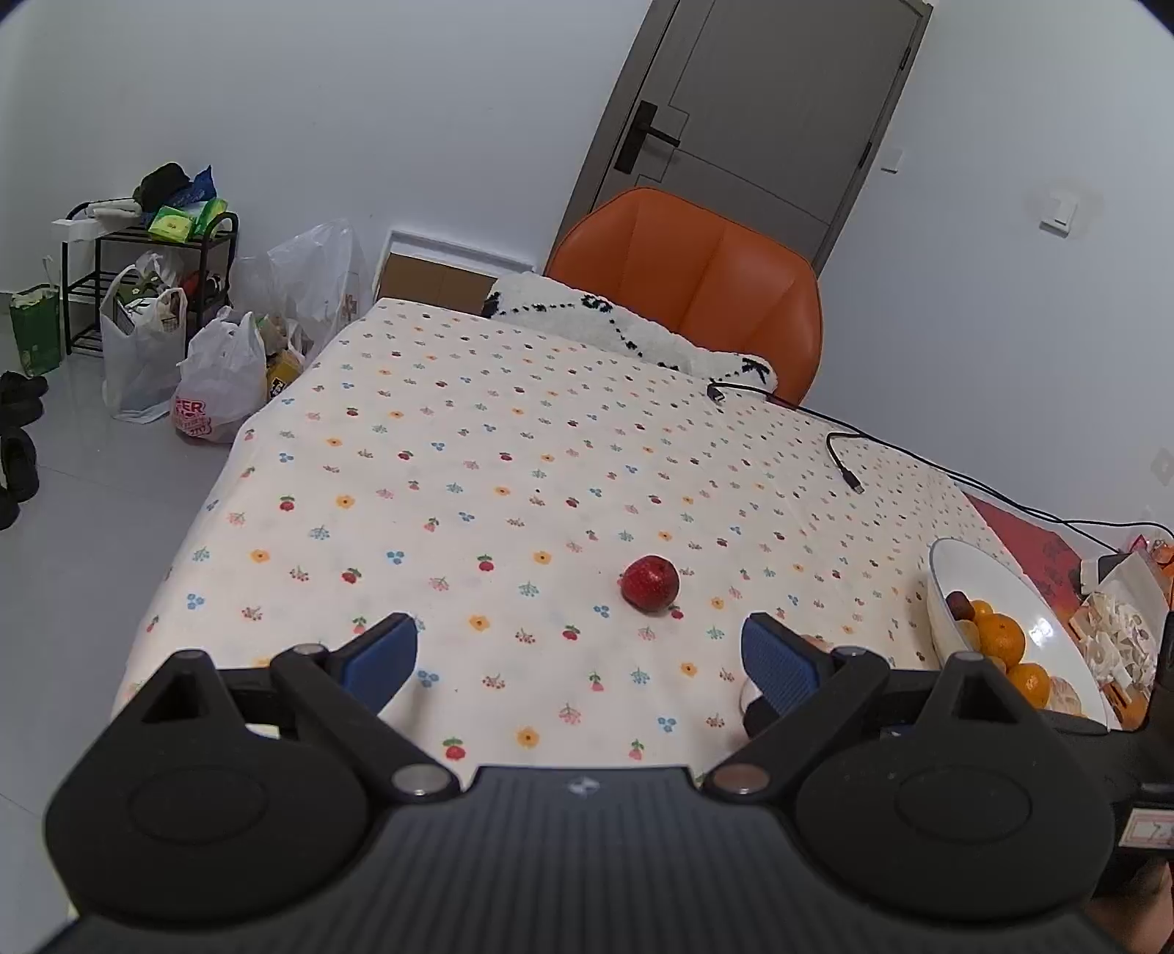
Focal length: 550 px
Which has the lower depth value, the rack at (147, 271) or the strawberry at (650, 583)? the strawberry
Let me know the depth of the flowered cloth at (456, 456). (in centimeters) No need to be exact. 29 cm
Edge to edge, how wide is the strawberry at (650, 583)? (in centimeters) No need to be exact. 3 cm
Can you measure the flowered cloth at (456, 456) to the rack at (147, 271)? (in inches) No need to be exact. 63 in
